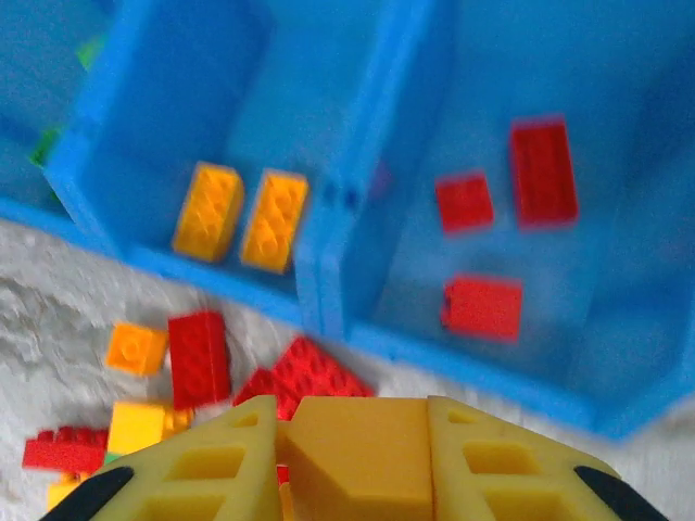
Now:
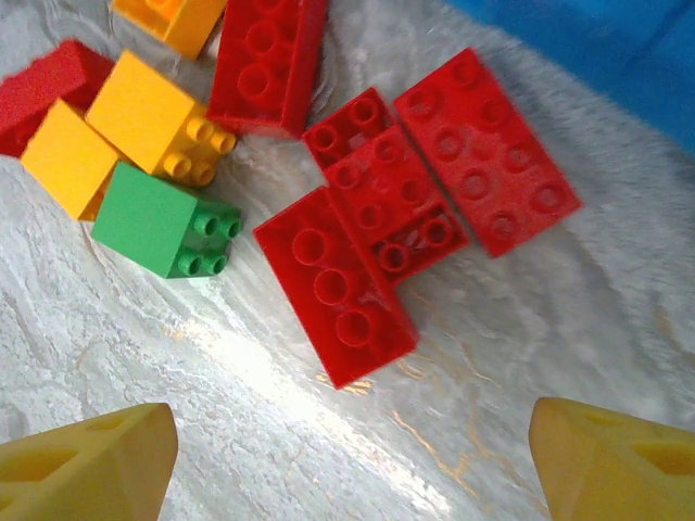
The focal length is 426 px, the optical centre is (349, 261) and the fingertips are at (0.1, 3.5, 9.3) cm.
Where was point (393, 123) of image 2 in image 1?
[274, 382]
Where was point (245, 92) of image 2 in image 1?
[191, 390]
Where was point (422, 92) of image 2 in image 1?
[283, 365]
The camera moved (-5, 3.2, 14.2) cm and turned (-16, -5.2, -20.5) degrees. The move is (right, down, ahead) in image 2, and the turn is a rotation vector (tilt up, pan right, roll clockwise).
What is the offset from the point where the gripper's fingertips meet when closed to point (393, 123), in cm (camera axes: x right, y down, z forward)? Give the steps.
Match in image 1: (274, 382)
Lens distortion: small
Corrected for the turn = (274, 382) rotated by (16, 5.2, 20.5) degrees = (299, 236)
Parallax in y = 236 - 123 = 113 px
Pixels from centre = 236 - 261 = -25 px
Depth = (focal length * move down - pixels from centre * move ahead) / parallax = (426 * 3.2 - (-25) * 14.2) / 113 = (1363.2 - (-355)) / 113 = 1718.2 / 113 = 15.2 cm
Right of the camera = (x - centre x) * depth / focal length = (393 - 349) * 15.2 / 426 = 1.6 cm
Down from the camera = (y - centre y) * depth / focal length = (123 - 261) * 15.2 / 426 = -4.9 cm
Offset = (right, down, depth) - fingertips = (1.6, -4.9, 15.2) - (0.1, 3.5, 9.3) = (1.5, -8.4, 5.9) cm
Is that point where the fingertips would close? no
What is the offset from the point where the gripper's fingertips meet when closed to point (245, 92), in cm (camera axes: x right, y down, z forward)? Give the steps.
Match in image 1: (191, 390)
Lens distortion: small
Corrected for the turn = (191, 390) rotated by (16, 5.2, 20.5) degrees = (224, 215)
Parallax in y = 215 - 92 = 123 px
Pixels from centre = 215 - 261 = -46 px
Depth = (focal length * move down - pixels from centre * move ahead) / parallax = (426 * 3.2 - (-46) * 14.2) / 123 = (1363.2 - (-653.2)) / 123 = 2016.4 / 123 = 16.4 cm
Right of the camera = (x - centre x) * depth / focal length = (245 - 349) * 16.4 / 426 = -4.0 cm
Down from the camera = (y - centre y) * depth / focal length = (92 - 261) * 16.4 / 426 = -6.5 cm
Offset = (right, down, depth) - fingertips = (-4.0, -6.5, 16.4) - (0.1, 3.5, 9.3) = (-4.1, -10.0, 7.1) cm
Is that point where the fingertips would close? no
